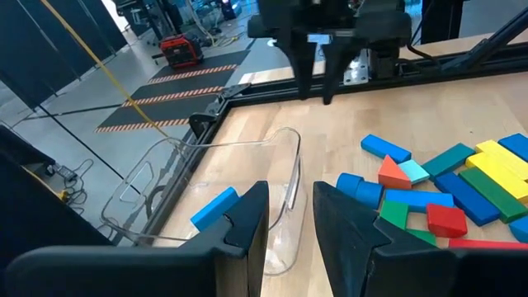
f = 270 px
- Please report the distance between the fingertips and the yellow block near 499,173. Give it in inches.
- Something like 13.6 inches.
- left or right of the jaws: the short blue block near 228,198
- Should be left.
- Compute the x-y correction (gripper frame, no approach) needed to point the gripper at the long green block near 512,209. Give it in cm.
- Shift 25.5 centimeters to the right and 10.1 centimeters down.
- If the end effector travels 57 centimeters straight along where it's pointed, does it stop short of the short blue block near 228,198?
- nope
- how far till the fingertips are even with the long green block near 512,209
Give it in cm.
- The long green block near 512,209: 15.1 centimeters.
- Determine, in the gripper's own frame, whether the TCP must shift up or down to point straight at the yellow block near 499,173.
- To aim directly at the yellow block near 499,173, the end effector must shift, in its own frame, down.
